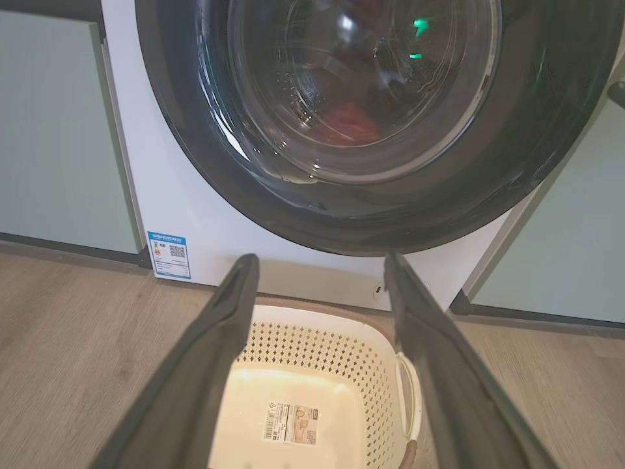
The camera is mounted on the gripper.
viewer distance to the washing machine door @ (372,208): 18.0 in
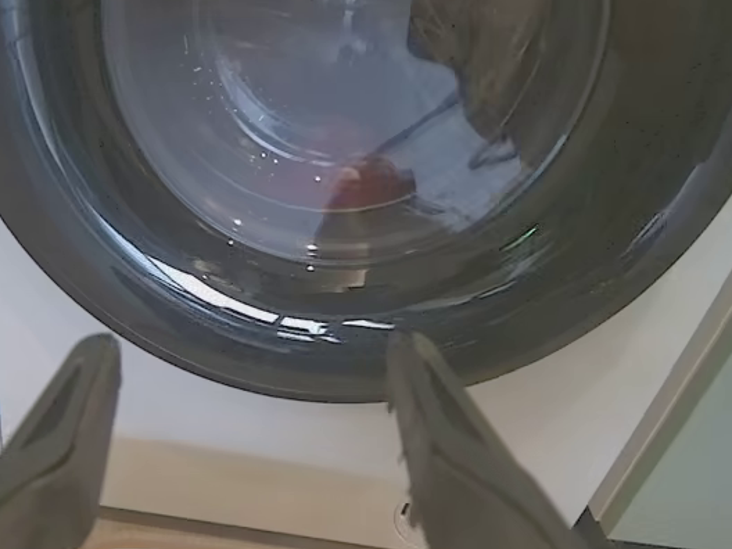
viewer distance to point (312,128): 18.0 in
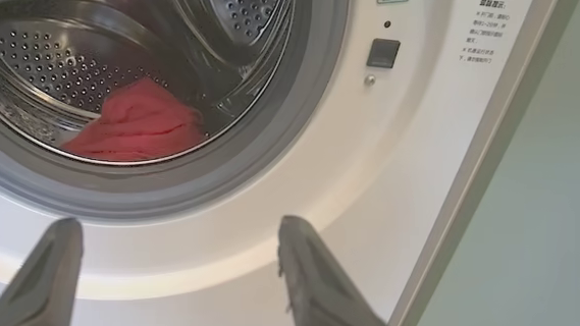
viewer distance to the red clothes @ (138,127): 22.2 in
